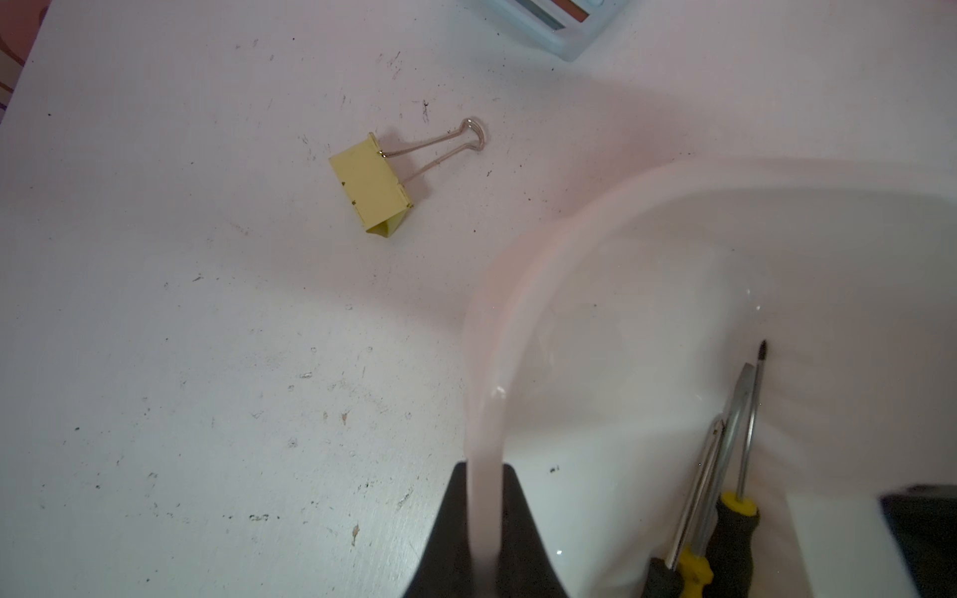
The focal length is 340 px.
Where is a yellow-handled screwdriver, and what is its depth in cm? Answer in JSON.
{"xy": [735, 538], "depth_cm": 17.5}
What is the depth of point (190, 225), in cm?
22.9
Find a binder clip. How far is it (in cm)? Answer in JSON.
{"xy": [374, 188], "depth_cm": 20.3}
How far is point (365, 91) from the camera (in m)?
0.24
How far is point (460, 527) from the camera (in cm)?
7.1
